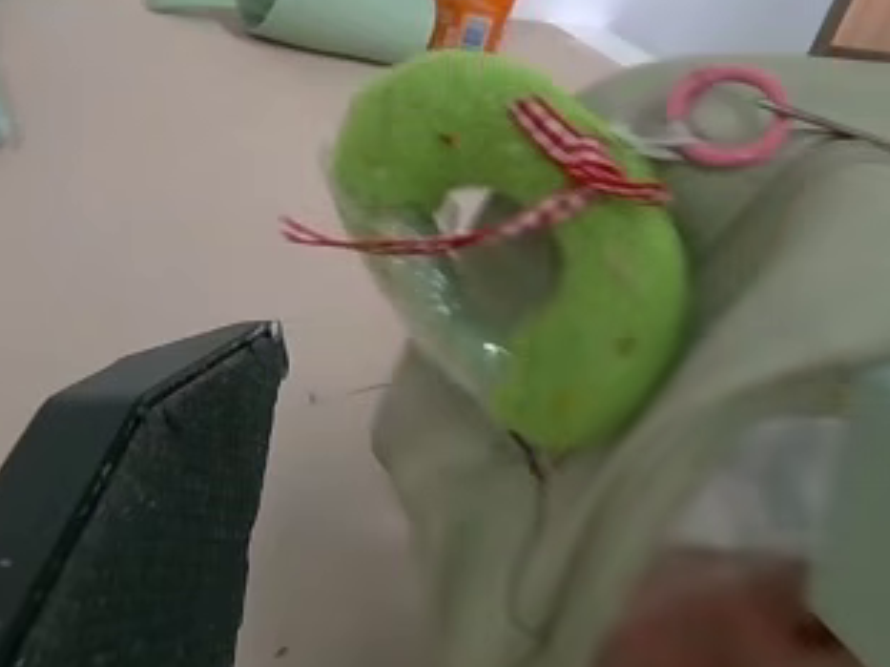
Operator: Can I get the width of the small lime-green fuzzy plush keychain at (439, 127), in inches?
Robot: 1.9 inches.
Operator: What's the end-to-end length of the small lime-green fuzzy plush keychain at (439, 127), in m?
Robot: 0.070 metres.
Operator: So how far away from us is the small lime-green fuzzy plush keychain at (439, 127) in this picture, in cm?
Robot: 18.7 centimetres.
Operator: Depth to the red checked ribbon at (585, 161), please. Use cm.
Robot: 18.2 centimetres.
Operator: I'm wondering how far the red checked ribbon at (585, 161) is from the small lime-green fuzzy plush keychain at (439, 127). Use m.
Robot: 0.025 metres.
